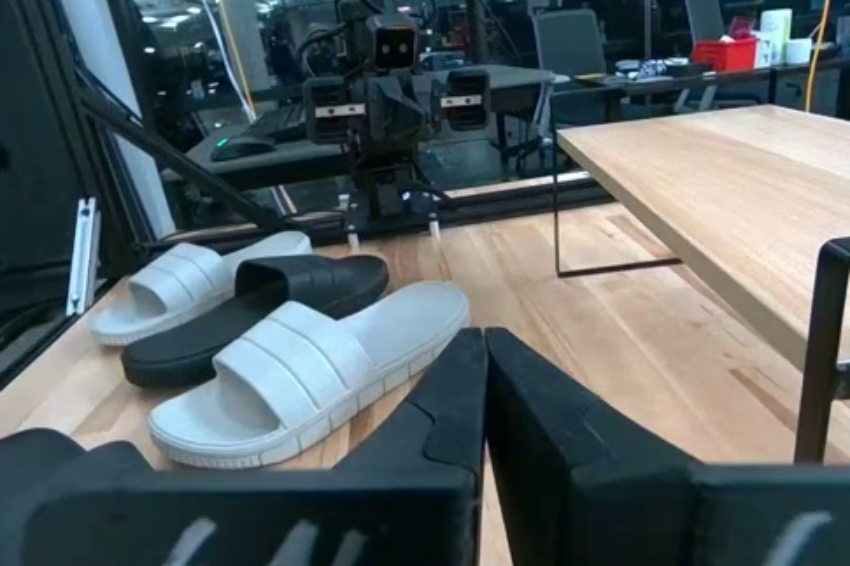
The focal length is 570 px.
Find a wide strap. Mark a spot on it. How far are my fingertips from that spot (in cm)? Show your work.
Where the fingertips would meet: at (491, 351), depth ≈ 10.9 cm
Wide strap: at (297, 356), depth ≈ 37.8 cm
Forward = object depth - fingertip depth = 37.8 - 10.9 = 26.9 cm
Right of the fingertips ≈ -10.3 cm
Down from the fingertips ≈ 4.9 cm
Total distance = sqrt(forward^2 + right^2 + down^2) = sqrt(26.9^2 + (-10.3)^2 + 4.9^2) = 29.2 cm
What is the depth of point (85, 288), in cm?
66.1
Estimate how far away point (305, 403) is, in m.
0.361
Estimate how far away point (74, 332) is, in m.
0.593
